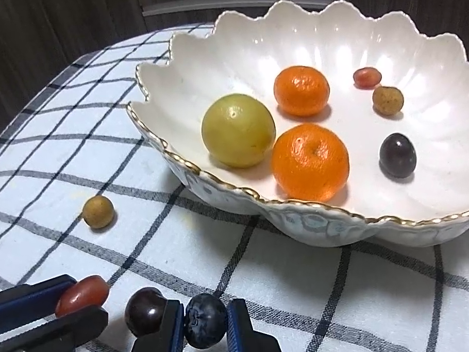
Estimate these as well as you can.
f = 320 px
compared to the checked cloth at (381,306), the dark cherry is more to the left in this shot.
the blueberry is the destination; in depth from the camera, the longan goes closer
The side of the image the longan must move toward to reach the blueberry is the right.
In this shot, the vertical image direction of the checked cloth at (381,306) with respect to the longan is down.
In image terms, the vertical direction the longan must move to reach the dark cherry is down.
